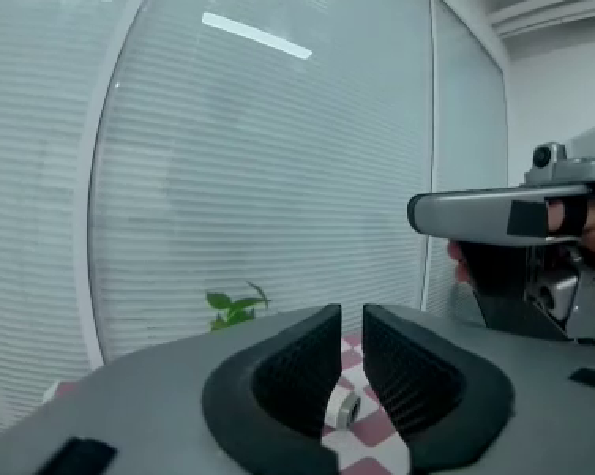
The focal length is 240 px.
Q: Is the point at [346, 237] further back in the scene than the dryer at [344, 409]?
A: yes
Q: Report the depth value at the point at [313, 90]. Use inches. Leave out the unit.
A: 23.5
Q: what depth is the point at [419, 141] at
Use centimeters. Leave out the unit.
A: 82.3
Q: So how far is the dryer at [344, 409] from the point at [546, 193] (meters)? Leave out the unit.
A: 0.463
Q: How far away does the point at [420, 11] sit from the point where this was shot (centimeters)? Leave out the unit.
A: 70.2
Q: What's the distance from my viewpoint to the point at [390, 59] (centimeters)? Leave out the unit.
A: 68.7
